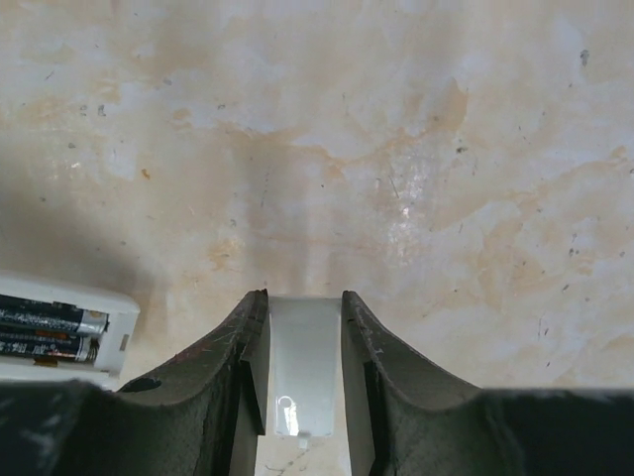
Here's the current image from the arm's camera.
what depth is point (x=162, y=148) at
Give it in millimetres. 172 millimetres
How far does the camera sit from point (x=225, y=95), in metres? 0.168 metres
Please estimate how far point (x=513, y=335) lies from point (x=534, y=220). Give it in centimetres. 5.7 centimetres
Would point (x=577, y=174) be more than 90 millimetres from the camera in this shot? Yes
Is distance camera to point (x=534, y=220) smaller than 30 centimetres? Yes
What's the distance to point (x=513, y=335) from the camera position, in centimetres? 20.6 centimetres
